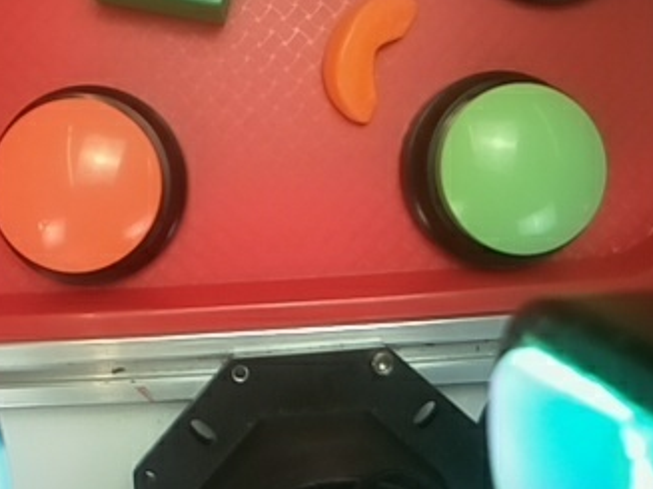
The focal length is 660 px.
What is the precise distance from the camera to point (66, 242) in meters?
0.257

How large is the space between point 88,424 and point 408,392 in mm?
140

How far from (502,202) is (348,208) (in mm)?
67

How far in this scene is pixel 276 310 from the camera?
28.9cm

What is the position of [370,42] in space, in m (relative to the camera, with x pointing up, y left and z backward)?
(0.087, -0.020, -0.284)

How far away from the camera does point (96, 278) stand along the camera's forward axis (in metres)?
0.285

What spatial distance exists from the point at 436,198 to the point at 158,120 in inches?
4.83

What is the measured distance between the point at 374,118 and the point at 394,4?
5.1cm

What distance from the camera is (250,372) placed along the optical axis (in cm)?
27.4

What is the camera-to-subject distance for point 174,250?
0.955 ft

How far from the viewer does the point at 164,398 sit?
0.964 feet

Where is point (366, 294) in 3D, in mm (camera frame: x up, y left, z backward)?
(-22, -17, -293)

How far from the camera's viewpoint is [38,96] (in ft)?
0.919

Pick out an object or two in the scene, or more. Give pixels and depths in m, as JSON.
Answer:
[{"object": "orange button", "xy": [80, 184], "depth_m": 0.253}, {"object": "green button", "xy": [518, 166], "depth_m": 0.269}]

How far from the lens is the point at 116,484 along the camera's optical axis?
293 millimetres
